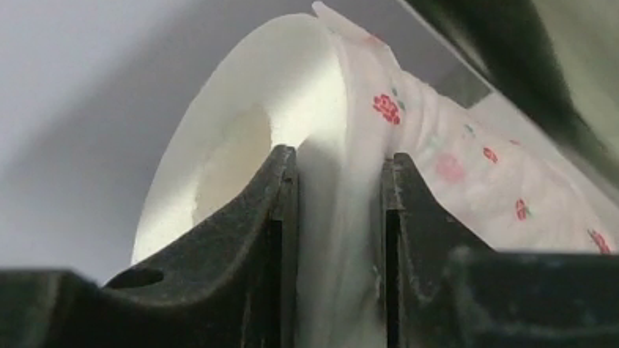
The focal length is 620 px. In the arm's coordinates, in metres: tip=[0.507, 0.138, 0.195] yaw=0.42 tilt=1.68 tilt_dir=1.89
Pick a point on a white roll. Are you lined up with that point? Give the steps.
White roll: pixel (307, 84)
Spot straight below the gripper: (361, 161)
Error right in the image ≈ -0.001 m
Error up in the image ≈ 0.013 m
Image right, in the arm's axes = (cos(yaw), sin(yaw)) = (cos(0.42), sin(0.42)) = (0.913, 0.408)
Image up, in the arm's axes = (-sin(yaw), cos(yaw)) = (-0.408, 0.913)
Move = error right × image right + error up × image up = -0.001 × (0.913, 0.408) + 0.013 × (-0.408, 0.913) = (-0.006, 0.011) m
New position = tip + move = (0.507, 0.138) + (-0.006, 0.011) = (0.501, 0.149) m
Length of the move = √((-0.006)² + 0.011²) = 0.013 m
Lined up (within 0.02 m)? 0.013 < 0.02, so yes
